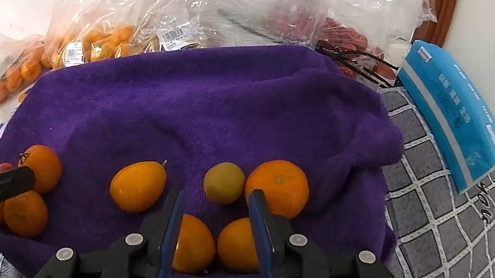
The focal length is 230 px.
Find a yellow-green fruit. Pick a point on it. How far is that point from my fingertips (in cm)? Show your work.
Where the fingertips would meet: at (217, 200), depth ≈ 12.9 cm
Yellow-green fruit: at (225, 180), depth ≈ 14.3 cm
Ahead = object depth - fingertip depth = 14.3 - 12.9 = 1.4 cm
Right of the fingertips ≈ 0.5 cm
Down from the fingertips ≈ -0.9 cm
Straight-line distance = √(ahead² + right² + down²) = √(1.4² + 0.5² + (-0.9)²) = 1.7 cm
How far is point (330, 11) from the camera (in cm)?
26.9
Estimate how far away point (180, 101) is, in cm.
22.1
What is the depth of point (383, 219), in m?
0.107
